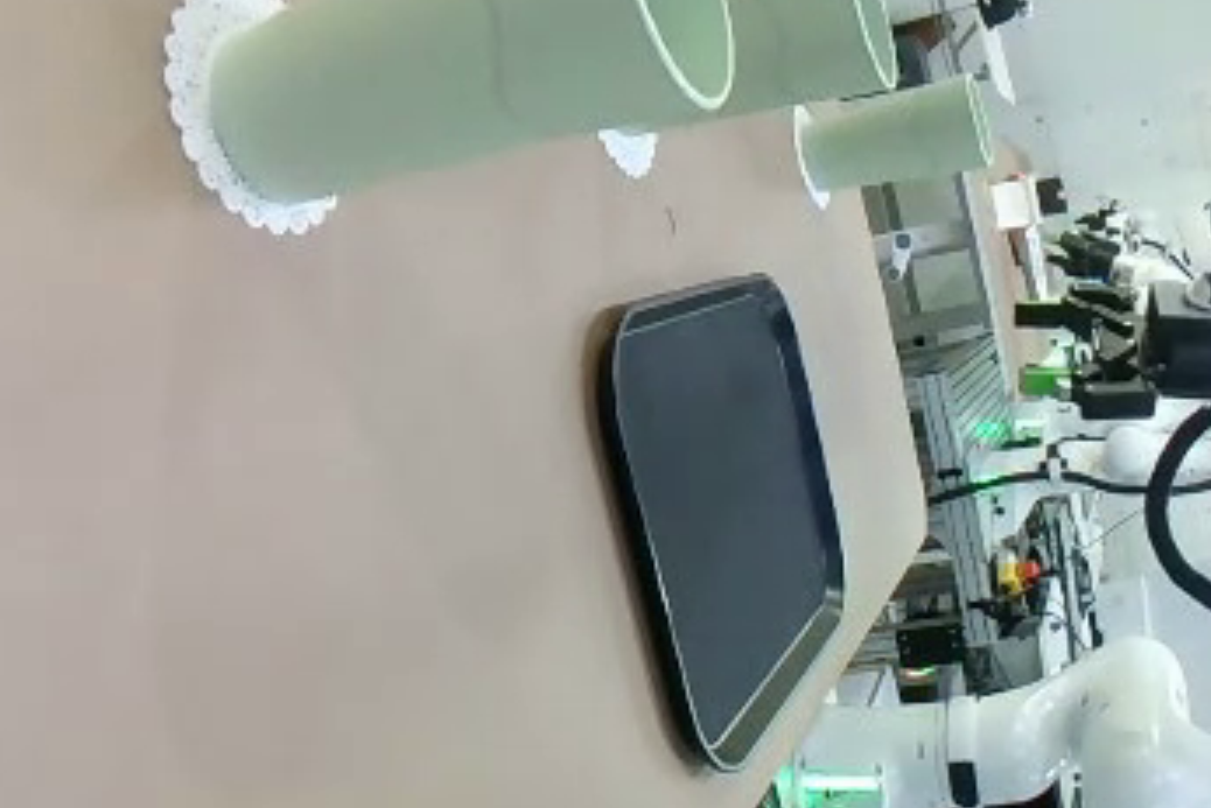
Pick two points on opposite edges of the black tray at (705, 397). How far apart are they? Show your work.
Physical span: about 26.2 cm
Opposite edges: (680, 295), (774, 715)
Span in the image = sqrt((774 - 680)^2 + (715 - 295)^2) = 430 px
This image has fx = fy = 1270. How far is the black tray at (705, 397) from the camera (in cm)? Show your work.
Depth = focal length * physical span / span in the image = 1270 * 26.2 / 430 = 77.4 cm
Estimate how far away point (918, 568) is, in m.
2.91
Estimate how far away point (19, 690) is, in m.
0.29
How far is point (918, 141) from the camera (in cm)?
103.4
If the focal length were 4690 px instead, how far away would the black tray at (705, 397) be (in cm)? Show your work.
Depth = focal length * physical span / span in the image = 4690 * 26.2 / 430 = 285.8 cm
